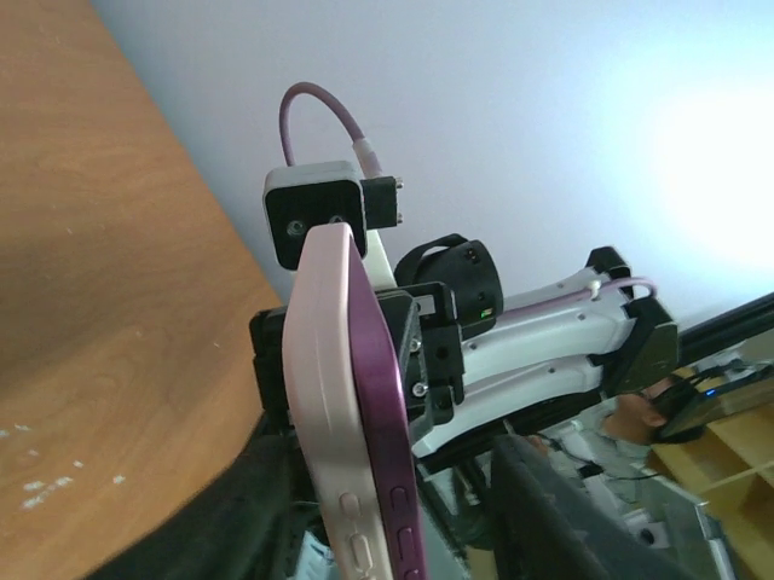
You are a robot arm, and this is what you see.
Q: Give the up/down error between the gripper's forward axis and the purple phone seen at (390, 400), measured in the wrist camera view.
[A] down 2 cm
[B] up 2 cm
A: [B] up 2 cm
Q: Range to the case seen at (324, 364)?
[A] 8 cm
[B] 4 cm
[C] 14 cm
A: [A] 8 cm
Q: How far is the case seen at (324, 364) laterally from where the fingertips are?
A: left 1 cm
Q: My hand camera: how far up or down to the case seen at (324, 364) from my aim?
[A] down 3 cm
[B] up 3 cm
A: [B] up 3 cm
